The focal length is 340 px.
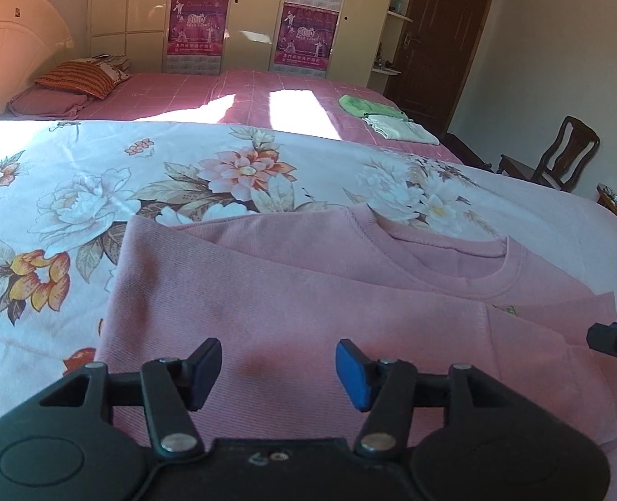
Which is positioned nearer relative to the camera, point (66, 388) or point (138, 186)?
point (66, 388)

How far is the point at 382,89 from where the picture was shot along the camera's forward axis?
106.22 inches

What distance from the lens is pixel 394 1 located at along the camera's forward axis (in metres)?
2.150

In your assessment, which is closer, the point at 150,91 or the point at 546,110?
the point at 150,91

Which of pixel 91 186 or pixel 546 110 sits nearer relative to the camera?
pixel 91 186

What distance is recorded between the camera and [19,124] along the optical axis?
1.055ft

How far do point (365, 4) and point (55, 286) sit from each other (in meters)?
2.555

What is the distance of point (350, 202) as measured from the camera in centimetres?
32.1

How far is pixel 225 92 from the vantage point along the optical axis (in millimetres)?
1306

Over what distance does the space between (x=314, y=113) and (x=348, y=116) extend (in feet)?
0.537

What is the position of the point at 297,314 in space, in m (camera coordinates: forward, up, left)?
(0.205, -0.039, 0.007)

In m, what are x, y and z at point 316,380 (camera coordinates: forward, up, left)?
(0.173, -0.070, -0.005)

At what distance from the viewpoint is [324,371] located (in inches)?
7.04

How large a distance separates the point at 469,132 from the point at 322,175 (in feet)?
10.922

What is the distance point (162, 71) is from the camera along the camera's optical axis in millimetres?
1961

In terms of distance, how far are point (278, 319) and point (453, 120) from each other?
3.671 metres

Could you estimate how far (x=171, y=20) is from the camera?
5.687 ft

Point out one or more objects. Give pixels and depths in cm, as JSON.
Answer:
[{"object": "floral sheet", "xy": [62, 204], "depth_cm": 23.6}, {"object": "small pink ribbed sweatshirt", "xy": [289, 285], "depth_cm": 22.0}]
